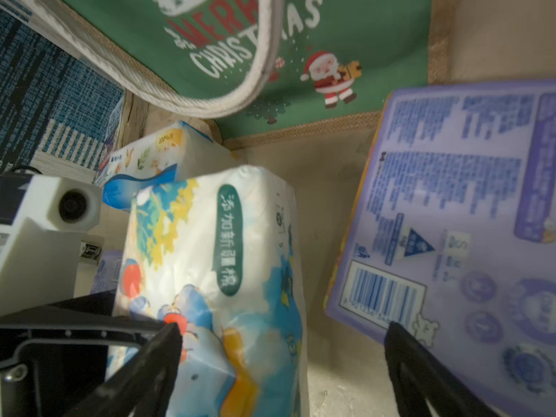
The distance between the lens and the spot at [240, 216] is 0.11 metres.
Between the spot at [126, 122] and the spot at [420, 142], the more distant from the lens is the spot at [126, 122].
Comparing how far the spot at [16, 167] and the spot at [281, 264] are from the camera, the farther is the spot at [16, 167].
Seen from the camera, the spot at [444, 116] lies at a depth of 0.12 metres.
The Euclidean distance from the spot at [126, 122] to the spot at [240, 216] measures 0.46 metres.
